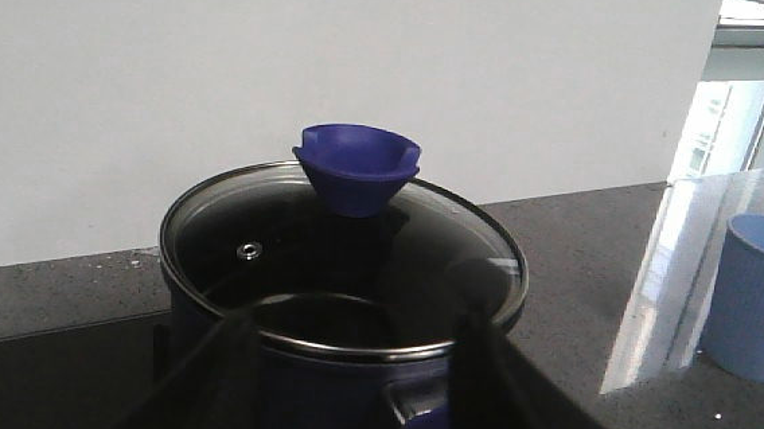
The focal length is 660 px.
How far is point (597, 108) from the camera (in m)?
0.701
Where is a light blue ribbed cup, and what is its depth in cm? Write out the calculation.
Position in the image: (744, 338)
Endpoints: (745, 214), (745, 378)
Span in the image = 378 - 214 = 164 px
Real span: about 11.9 cm
Distance from the camera = focal length * real span / span in the image = 660 * 11.9 / 164 = 47.9 cm
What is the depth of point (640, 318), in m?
0.534
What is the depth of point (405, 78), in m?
0.591
